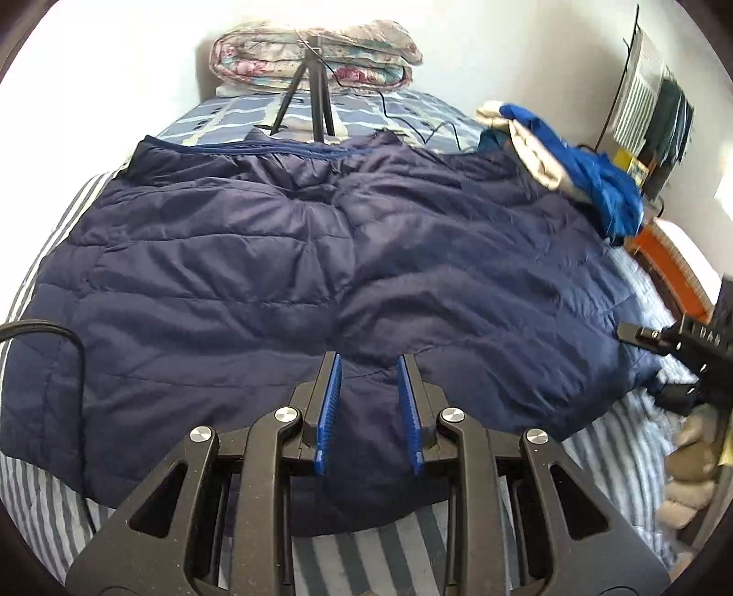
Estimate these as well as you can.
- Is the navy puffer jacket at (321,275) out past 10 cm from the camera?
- yes
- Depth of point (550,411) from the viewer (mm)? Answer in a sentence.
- In camera coordinates, point (550,411) has a depth of 134 mm.
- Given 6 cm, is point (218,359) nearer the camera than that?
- no
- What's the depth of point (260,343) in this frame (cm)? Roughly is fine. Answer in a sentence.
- Point (260,343) is at a depth of 15 cm.
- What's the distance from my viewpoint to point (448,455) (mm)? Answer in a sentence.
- Point (448,455) lies at roughly 63 mm from the camera.
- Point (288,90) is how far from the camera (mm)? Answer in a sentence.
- The camera sees point (288,90) at a depth of 389 mm.
